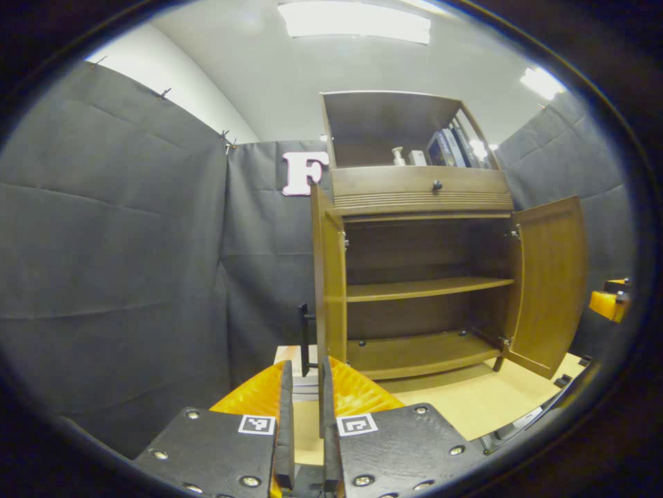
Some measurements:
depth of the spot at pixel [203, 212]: 958 millimeters
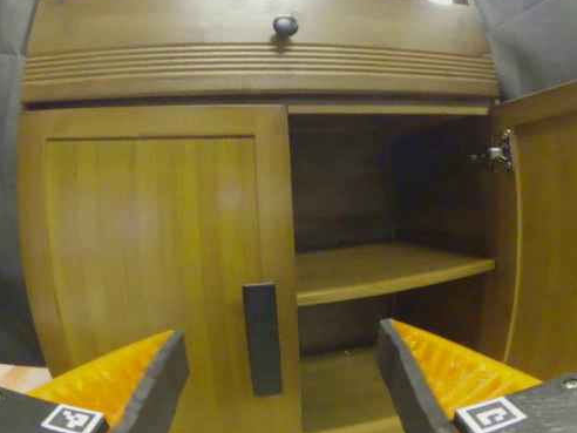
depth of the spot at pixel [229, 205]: 368 millimeters
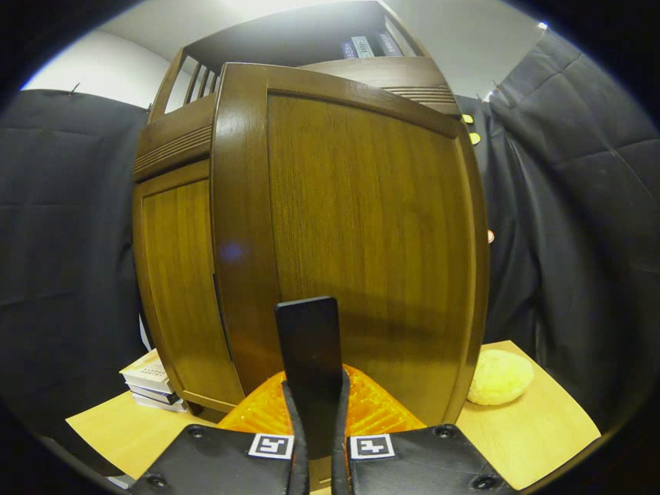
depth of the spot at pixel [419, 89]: 231 millimeters
